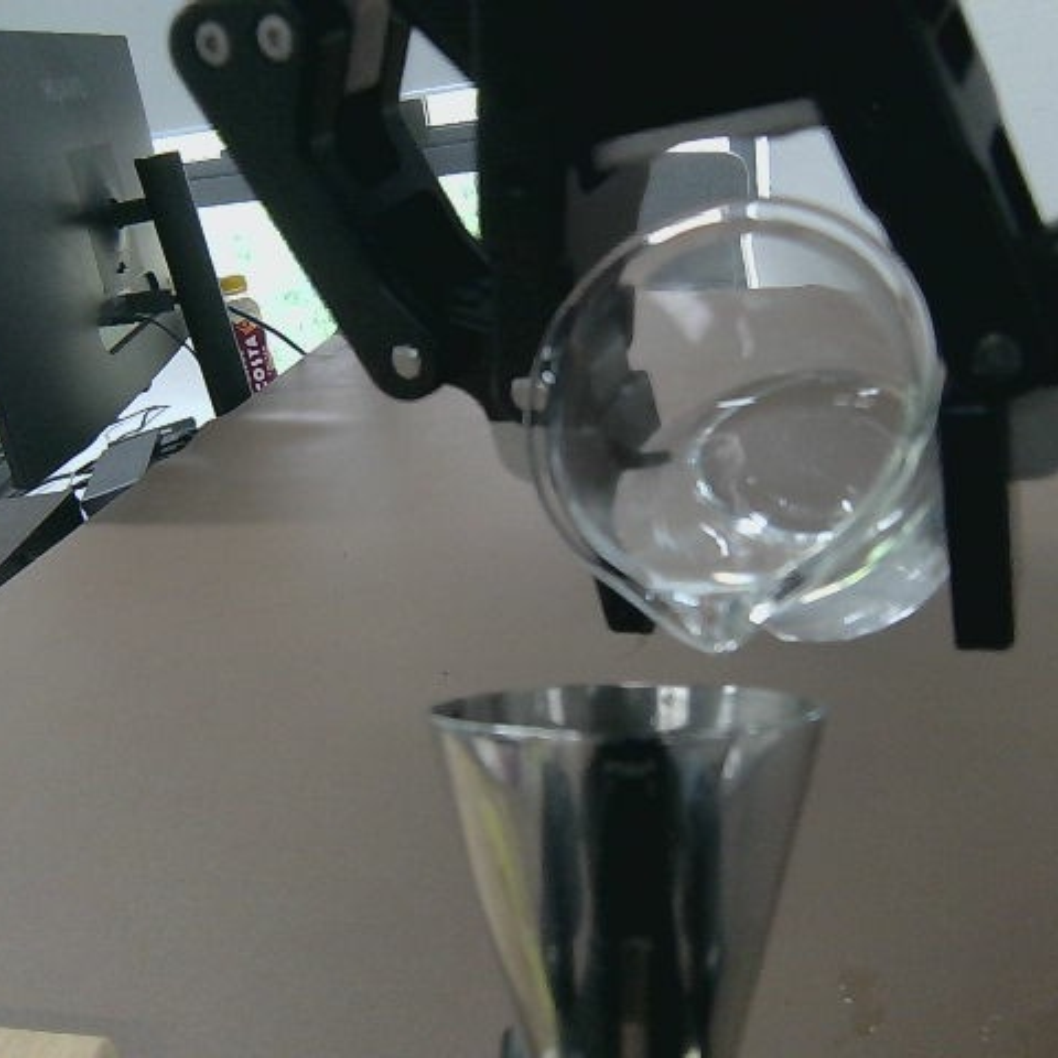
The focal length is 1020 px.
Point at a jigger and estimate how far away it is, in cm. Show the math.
Position in the image: (629, 814)
Opposite edges: (472, 871), (781, 871)
Span in pixels = 781 - 472 = 309 px
Actual span ≈ 4.1 cm
Distance from the camera = focal length × actual span / span in pixels = 1020 × 4.1 / 309 = 13.5 cm
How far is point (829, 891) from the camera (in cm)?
35.3
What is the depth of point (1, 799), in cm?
47.2
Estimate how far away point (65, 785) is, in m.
0.47
